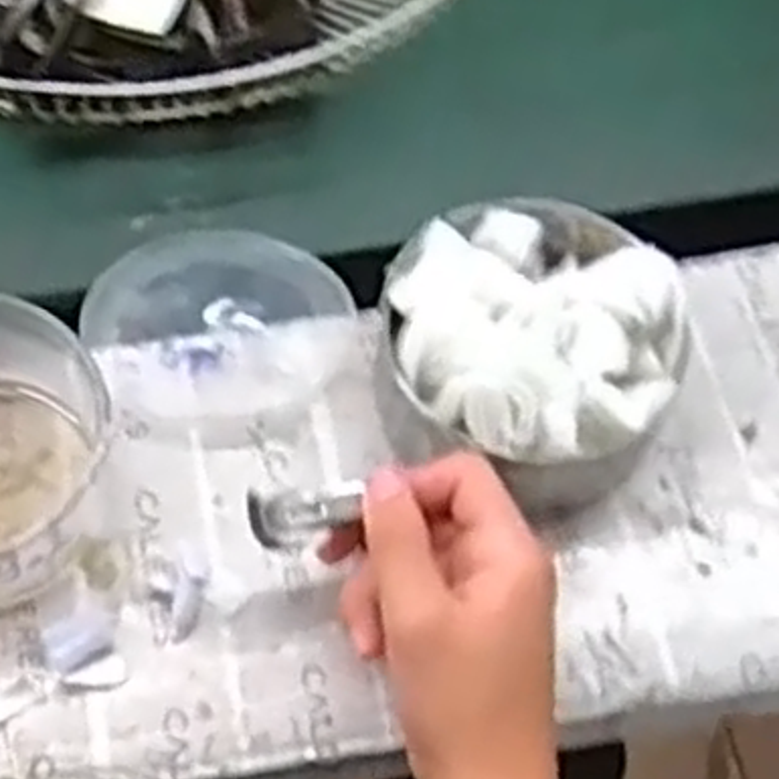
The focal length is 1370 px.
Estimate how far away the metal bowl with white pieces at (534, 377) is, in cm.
55.3
